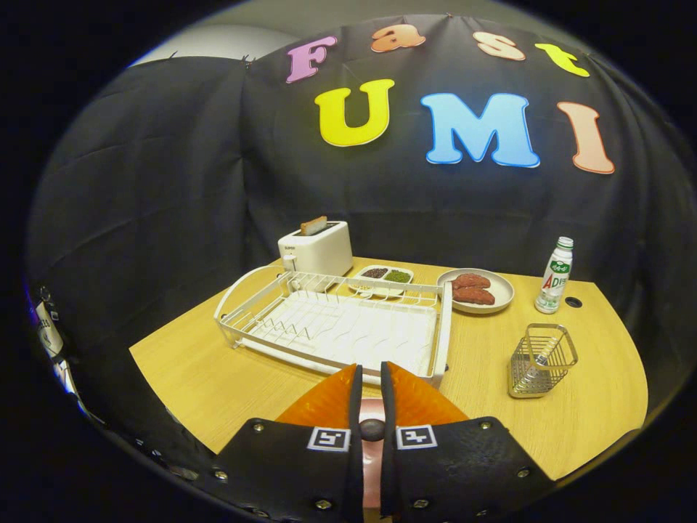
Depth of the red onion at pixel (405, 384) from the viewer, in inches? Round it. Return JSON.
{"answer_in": null}
What's the length of the vector from the spot at (298, 394) to the spot at (385, 128), in inches? Round it. Return JSON.
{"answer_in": 33}
How far do you reckon the table at pixel (207, 377) is from the spot at (319, 345), in inches? Round it. Return JSON.
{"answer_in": 9}
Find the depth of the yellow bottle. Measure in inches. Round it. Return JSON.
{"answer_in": null}
Where in the image can you see a white rack? Return JSON.
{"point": [337, 327]}
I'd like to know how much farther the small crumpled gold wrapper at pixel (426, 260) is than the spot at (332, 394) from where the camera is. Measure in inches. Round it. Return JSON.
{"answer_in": null}
I'd like the distance from the camera to the spot at (287, 378). Measure in inches. Round it. Return JSON.
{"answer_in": 13}
